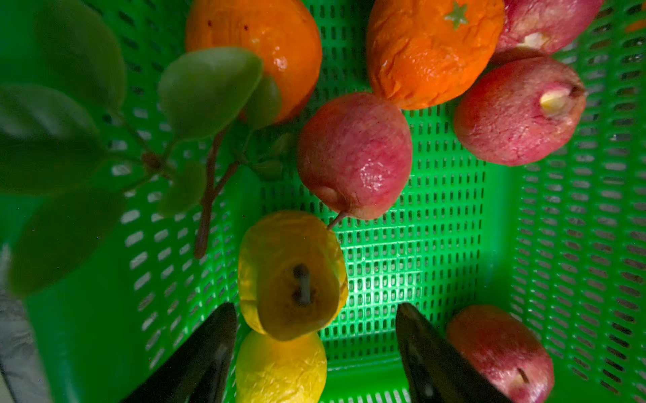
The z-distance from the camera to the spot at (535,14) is 10.9 cm.
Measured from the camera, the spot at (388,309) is 18.0 cm away.
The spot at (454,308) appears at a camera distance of 18.7 cm.
